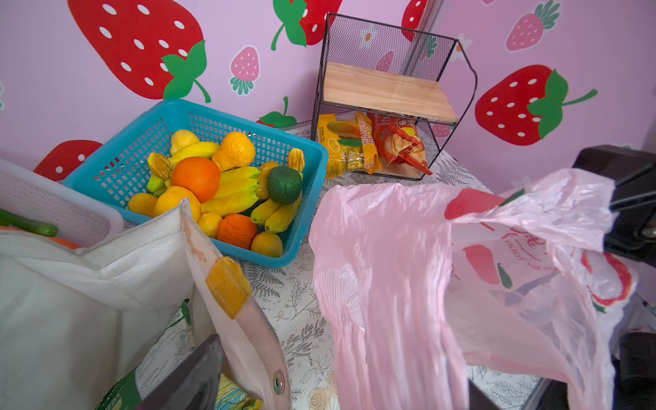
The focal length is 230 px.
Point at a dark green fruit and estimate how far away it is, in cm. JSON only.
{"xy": [285, 181], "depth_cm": 40.9}
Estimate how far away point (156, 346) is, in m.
0.228
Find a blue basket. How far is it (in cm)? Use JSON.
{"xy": [112, 175], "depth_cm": 38.3}
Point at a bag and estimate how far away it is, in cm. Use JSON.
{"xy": [90, 305], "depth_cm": 20.3}
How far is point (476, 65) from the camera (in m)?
0.615
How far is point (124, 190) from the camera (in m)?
0.406
